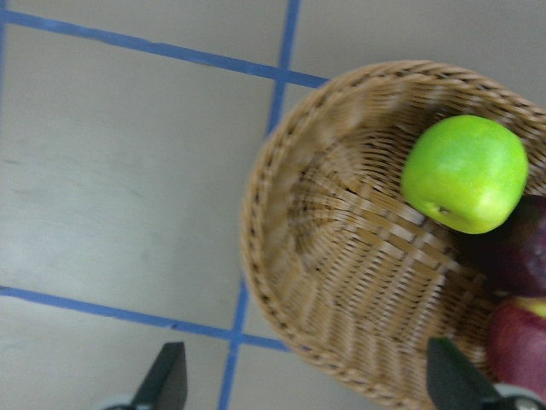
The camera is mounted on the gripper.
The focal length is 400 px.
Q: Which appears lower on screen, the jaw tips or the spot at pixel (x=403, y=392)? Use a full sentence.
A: The spot at pixel (x=403, y=392) is lower in the image.
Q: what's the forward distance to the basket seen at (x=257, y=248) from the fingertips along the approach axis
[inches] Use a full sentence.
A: Moving straight along its axis, the tool tip reaches the level of the basket seen at (x=257, y=248) after 4.7 in.
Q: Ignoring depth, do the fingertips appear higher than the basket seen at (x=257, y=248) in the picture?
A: No.
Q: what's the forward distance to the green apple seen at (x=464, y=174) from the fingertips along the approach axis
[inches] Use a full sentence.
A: Moving straight along its axis, the tool tip reaches the level of the green apple seen at (x=464, y=174) after 4.8 in.
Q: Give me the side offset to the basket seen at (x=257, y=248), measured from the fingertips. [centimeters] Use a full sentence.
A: The left-right offset of the basket seen at (x=257, y=248) with respect to the end effector is 2.5 cm to the left.
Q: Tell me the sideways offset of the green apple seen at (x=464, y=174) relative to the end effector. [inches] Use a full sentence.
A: Measured sideways from the fingers, the position of the green apple seen at (x=464, y=174) is 4.7 in to the right.
